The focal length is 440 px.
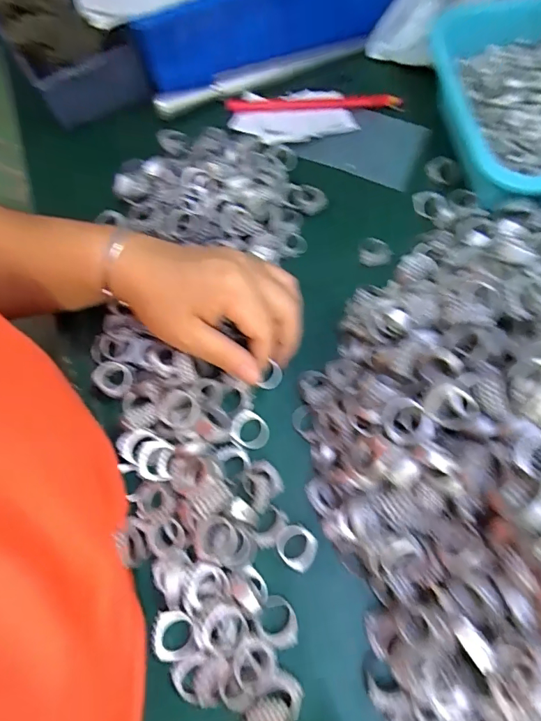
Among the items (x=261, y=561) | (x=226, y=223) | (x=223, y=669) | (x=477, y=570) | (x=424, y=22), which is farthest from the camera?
(x=424, y=22)

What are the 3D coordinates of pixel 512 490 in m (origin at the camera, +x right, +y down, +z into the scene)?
(0.111, 0.059, 0.197)

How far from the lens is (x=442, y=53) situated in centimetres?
37.4

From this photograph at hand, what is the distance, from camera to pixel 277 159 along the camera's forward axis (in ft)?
1.272

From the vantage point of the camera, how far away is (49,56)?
1.413ft

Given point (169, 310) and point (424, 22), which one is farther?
point (424, 22)

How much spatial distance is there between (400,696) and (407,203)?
0.340 m

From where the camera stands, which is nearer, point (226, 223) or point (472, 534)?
point (472, 534)

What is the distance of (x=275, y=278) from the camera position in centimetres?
29.1

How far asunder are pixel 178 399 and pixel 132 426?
34 mm

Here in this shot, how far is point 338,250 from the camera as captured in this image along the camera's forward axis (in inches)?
14.01

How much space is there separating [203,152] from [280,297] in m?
0.191

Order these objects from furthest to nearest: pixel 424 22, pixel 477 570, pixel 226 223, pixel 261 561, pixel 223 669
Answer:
pixel 424 22, pixel 226 223, pixel 261 561, pixel 223 669, pixel 477 570

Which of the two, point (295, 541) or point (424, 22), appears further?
point (424, 22)

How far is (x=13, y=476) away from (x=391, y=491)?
0.183 metres

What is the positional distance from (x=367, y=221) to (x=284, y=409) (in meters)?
0.173

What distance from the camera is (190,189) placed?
0.356 meters

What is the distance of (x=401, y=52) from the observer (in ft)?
1.356

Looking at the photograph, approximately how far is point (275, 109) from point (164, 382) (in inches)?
11.34

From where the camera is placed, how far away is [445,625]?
0.732 feet

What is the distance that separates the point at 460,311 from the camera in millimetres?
241

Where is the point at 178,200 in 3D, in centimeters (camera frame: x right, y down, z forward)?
(-7.4, -13.1, 36.3)

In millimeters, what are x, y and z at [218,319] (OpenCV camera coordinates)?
(-32, -26, 280)
